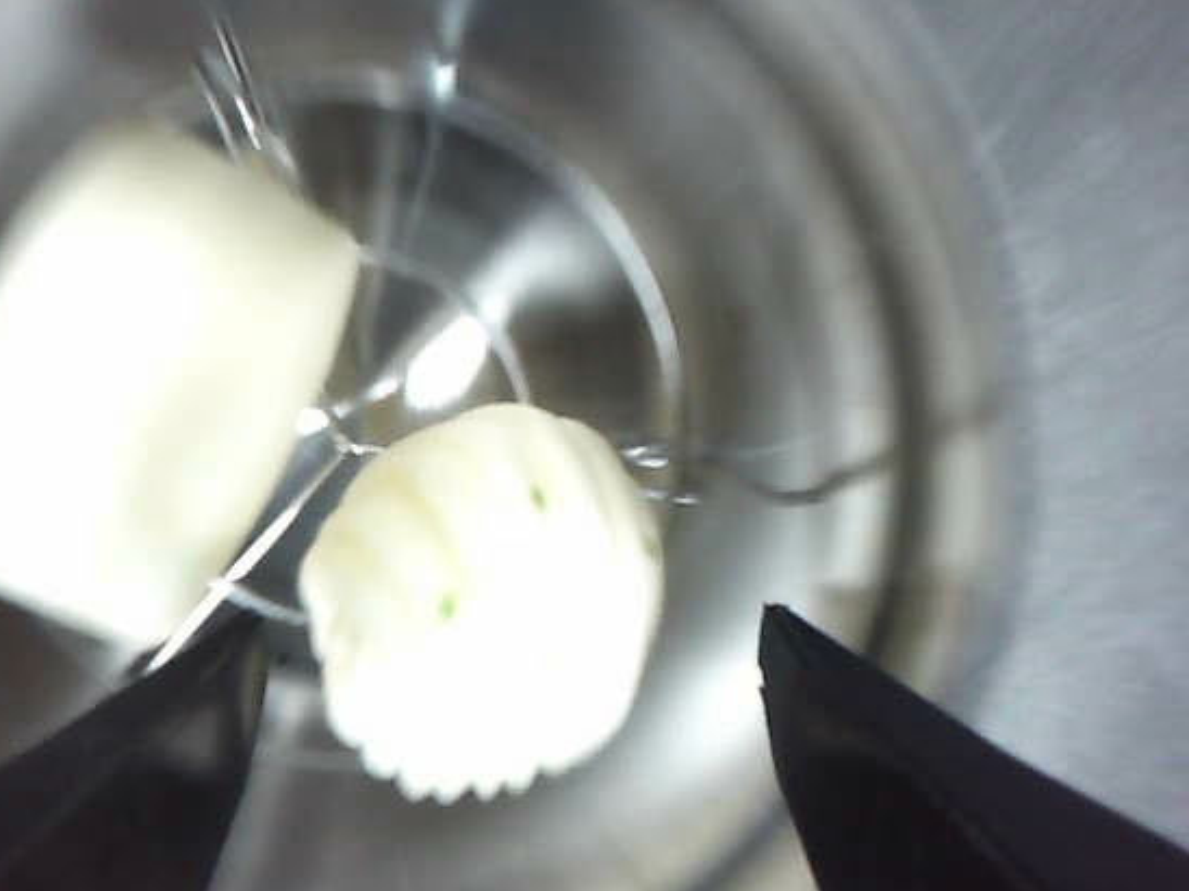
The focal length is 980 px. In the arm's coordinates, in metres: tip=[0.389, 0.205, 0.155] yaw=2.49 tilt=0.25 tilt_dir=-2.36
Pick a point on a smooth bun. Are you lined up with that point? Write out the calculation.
Smooth bun: at (126, 376)
Going straight down, the gripper lands at: (517, 626)
Offset right in the image: about -0.045 m
Offset up in the image: about 0.033 m
Image right, in the arm's axes = (cos(yaw), sin(yaw)) = (cos(2.49), sin(2.49)) = (-0.795, 0.606)
Image up, in the arm's axes = (-sin(yaw), cos(yaw)) = (-0.606, -0.795)
Move = offset right * image right + offset up * image up = -0.045 * (-0.795, 0.606) + 0.033 * (-0.606, -0.795) = (0.016, -0.054) m
New position = tip + move = (0.389, 0.205) + (0.016, -0.054) = (0.405, 0.151) m
Length of the move = sqrt(0.016^2 + (-0.054)^2) = 0.056 m
Lined up (within 0.02 m)? 0.056 >= 0.02, so no
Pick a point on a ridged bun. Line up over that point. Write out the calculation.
Ridged bun: at (482, 595)
Going straight down, the gripper lands at: (517, 626)
Offset right in the image: about -0.004 m
Offset up in the image: about 0.004 m
Image right, in the arm's axes = (cos(yaw), sin(yaw)) = (cos(2.49), sin(2.49)) = (-0.795, 0.606)
Image up, in the arm's axes = (-sin(yaw), cos(yaw)) = (-0.606, -0.795)
Move = offset right * image right + offset up * image up = -0.004 * (-0.795, 0.606) + 0.004 * (-0.606, -0.795) = (0.001, -0.006) m
New position = tip + move = (0.389, 0.205) + (0.001, -0.006) = (0.390, 0.199) m
Length of the move = sqrt(0.001^2 + (-0.006)^2) = 0.006 m
Lined up before moving (within 0.02 m)? 0.006 < 0.02, so yes
